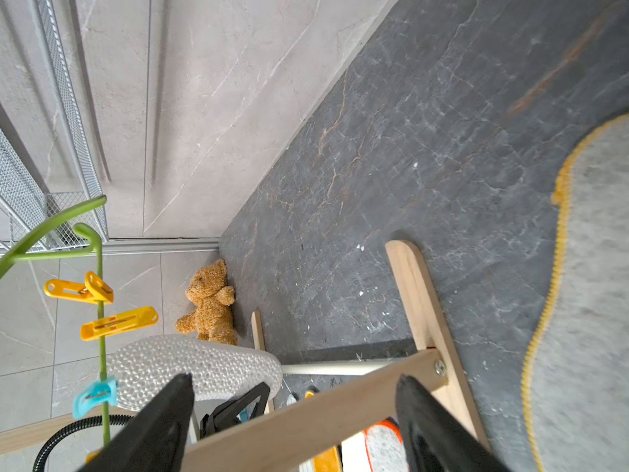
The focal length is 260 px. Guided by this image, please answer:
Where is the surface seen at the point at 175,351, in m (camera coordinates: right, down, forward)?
(-0.183, 0.141, 0.333)

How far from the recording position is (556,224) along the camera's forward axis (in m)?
0.185

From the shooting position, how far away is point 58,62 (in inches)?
11.07

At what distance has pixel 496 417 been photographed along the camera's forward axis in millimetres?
215

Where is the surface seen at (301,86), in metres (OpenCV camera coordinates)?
(-0.021, -0.204, 0.387)

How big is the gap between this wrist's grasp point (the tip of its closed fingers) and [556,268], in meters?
0.179

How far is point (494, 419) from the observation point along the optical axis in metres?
0.216

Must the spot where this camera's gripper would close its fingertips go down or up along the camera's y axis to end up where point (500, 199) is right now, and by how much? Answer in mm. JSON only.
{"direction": "up", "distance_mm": 77}

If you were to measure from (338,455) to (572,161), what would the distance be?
0.394m

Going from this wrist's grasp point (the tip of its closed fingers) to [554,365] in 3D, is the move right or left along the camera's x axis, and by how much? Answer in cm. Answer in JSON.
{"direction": "right", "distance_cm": 15.8}

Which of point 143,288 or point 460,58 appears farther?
point 143,288

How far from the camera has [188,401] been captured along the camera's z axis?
0.087m

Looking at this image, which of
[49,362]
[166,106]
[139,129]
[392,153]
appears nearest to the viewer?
[392,153]

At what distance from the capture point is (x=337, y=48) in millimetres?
345

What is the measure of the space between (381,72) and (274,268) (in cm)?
36.0

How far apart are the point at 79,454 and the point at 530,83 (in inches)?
39.92

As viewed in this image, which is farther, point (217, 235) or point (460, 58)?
point (217, 235)

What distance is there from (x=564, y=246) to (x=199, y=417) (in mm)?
731

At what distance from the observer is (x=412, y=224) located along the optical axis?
271 millimetres

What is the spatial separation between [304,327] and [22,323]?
0.739m

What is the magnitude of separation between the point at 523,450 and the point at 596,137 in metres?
0.201

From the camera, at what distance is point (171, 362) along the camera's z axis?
32.6cm

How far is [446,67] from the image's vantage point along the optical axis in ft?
0.791

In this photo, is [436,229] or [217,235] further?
[217,235]

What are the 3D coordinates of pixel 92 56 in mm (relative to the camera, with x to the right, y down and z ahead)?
(-255, -191, 285)

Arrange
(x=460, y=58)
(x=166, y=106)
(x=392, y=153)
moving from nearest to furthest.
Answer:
1. (x=460, y=58)
2. (x=392, y=153)
3. (x=166, y=106)

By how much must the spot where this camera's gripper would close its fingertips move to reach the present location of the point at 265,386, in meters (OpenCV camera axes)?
(-0.069, 0.157, 0.290)
